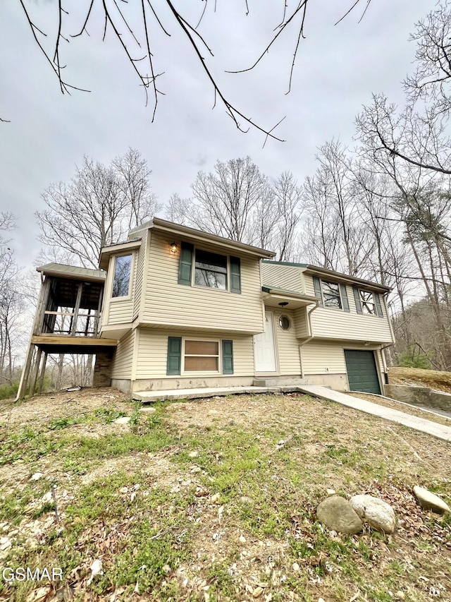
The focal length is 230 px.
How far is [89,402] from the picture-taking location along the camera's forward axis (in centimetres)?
604

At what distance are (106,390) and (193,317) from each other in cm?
445

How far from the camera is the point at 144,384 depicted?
6.57 metres

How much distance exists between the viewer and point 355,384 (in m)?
11.2

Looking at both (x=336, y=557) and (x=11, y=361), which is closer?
(x=336, y=557)

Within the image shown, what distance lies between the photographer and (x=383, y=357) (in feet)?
40.0

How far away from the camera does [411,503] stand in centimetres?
233

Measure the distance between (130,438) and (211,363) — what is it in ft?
13.9

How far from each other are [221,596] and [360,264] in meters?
19.2

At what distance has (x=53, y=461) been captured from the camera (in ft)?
9.57

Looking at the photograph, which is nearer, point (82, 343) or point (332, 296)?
point (82, 343)

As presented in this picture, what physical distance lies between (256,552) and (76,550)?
1313 mm

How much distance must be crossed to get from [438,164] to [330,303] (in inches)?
234

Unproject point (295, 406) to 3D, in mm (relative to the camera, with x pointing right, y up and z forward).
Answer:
(1714, -2566, 5641)

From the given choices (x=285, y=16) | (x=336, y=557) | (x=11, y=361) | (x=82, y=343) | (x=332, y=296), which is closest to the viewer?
(x=285, y=16)

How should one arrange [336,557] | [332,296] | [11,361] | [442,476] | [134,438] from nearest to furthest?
[336,557] → [442,476] → [134,438] → [332,296] → [11,361]

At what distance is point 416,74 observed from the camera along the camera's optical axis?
5.24 meters

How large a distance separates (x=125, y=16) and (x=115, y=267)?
7.09m

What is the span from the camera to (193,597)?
54.4 inches

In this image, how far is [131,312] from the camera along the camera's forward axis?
716 centimetres

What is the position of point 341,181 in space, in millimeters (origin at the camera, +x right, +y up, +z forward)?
(8249, 8475, 16422)

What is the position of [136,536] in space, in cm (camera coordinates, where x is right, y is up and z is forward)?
(-70, -186, 182)

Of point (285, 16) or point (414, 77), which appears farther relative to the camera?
point (414, 77)
